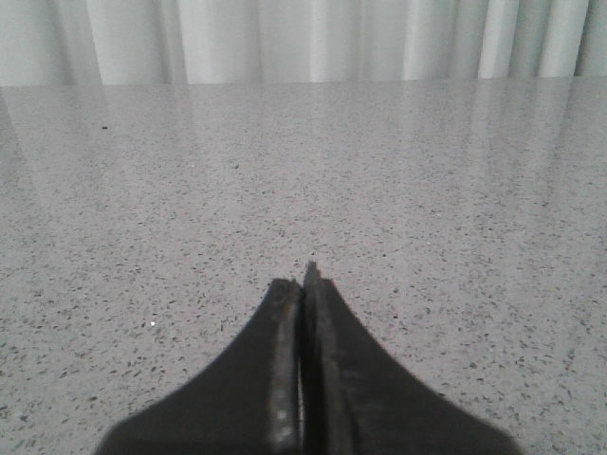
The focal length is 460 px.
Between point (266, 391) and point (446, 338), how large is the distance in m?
0.16

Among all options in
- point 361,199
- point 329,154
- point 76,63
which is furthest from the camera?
point 76,63

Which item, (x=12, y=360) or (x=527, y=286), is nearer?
(x=12, y=360)

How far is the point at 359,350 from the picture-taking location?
0.08 meters

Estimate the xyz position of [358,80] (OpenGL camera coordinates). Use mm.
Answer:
(82, 189, -696)

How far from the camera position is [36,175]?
0.39 m

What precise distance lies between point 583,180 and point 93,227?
350 millimetres

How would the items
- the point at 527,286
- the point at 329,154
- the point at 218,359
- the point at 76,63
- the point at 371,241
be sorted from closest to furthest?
the point at 218,359, the point at 527,286, the point at 371,241, the point at 329,154, the point at 76,63

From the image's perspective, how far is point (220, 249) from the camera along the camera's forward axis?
27.6 cm

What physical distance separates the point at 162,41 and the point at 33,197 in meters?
0.41

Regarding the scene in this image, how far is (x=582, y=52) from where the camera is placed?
2.206 feet

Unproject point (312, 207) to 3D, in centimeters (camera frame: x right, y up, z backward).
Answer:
(0.6, 0.0, -32.3)

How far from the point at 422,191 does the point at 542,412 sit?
7.44 inches

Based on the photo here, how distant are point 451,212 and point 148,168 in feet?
0.81

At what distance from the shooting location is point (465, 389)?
7.14 inches

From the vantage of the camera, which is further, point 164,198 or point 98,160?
point 98,160

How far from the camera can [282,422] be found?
6.2 centimetres

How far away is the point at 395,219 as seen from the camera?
303 millimetres

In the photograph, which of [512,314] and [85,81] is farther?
[85,81]

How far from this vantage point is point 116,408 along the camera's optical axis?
0.18 meters

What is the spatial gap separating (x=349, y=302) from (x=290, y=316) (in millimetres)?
136

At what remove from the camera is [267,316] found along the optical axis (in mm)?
98

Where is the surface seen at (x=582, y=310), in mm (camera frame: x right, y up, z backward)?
(131, -49, -220)
